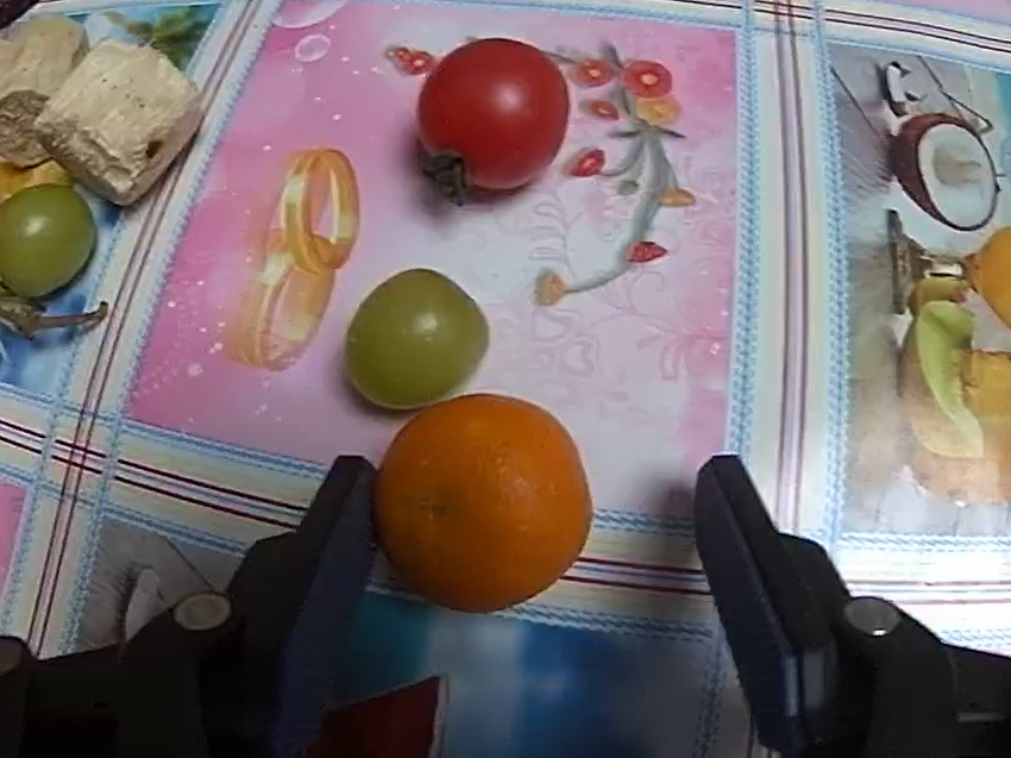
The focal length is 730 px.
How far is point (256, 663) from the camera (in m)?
0.069
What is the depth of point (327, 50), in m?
0.176
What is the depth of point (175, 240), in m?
0.156
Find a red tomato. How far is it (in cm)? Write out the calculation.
Pixel: (491, 111)
Endpoints: (418, 134), (568, 95)
Apparent size = √((568 − 418)² + (134 − 95)²) = 155 px
Physical size ≈ 3.1 cm
Depth = focal length × physical size / apparent size = 730 × 3.1 / 155 = 14.6 cm
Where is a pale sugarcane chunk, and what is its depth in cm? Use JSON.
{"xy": [121, 117], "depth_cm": 13.8}
